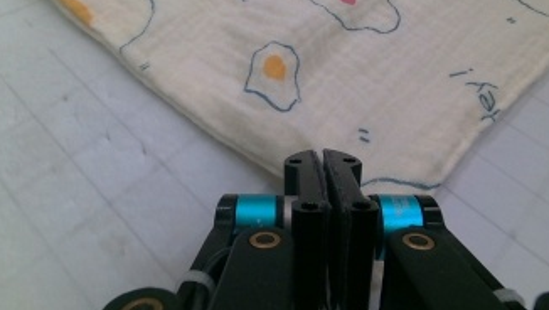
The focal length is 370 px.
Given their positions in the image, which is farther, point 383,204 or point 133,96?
point 133,96

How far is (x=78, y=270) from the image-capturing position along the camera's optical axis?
4.10 inches

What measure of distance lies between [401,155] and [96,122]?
108 millimetres

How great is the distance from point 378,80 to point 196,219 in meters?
0.087

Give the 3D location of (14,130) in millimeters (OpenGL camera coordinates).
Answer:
(-90, 8, -129)

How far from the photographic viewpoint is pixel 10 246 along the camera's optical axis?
0.107 meters

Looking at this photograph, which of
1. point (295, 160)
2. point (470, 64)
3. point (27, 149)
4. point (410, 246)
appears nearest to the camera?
point (410, 246)

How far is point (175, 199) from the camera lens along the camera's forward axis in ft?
0.380

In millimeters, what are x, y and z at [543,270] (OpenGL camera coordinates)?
(80, -34, -105)

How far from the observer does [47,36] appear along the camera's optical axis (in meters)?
0.153

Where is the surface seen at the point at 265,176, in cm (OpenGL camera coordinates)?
(-0.3, -0.7, -12.0)

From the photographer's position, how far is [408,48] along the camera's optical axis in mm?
152

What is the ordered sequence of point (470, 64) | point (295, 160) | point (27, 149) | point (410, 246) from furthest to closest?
point (470, 64) → point (27, 149) → point (295, 160) → point (410, 246)

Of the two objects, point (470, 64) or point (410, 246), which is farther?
point (470, 64)

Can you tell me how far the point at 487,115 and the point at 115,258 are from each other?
0.137 meters

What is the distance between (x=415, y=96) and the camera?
0.456ft

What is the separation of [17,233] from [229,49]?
97 mm

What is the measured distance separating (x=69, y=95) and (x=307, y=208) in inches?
4.26

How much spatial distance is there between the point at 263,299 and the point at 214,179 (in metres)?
0.070

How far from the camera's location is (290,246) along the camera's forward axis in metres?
0.065

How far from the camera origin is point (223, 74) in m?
0.143

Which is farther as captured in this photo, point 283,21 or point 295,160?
point 283,21

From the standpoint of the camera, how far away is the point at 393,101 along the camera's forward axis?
137mm
